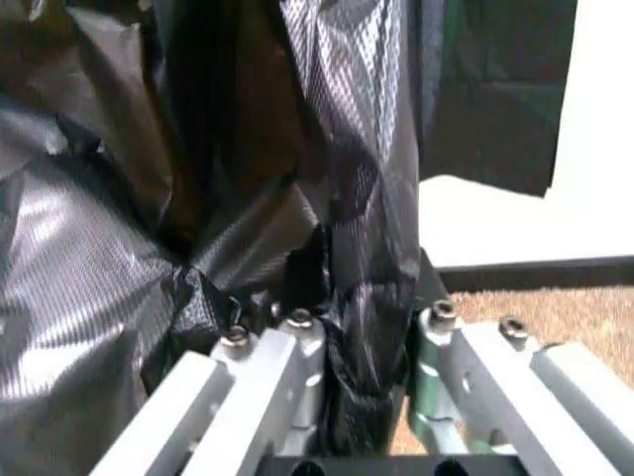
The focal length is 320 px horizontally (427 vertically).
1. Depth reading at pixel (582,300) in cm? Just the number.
54.2
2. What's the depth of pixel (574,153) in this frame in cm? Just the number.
44.2
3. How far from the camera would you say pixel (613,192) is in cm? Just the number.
46.0
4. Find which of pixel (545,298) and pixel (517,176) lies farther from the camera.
pixel (545,298)
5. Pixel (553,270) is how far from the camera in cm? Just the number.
55.2
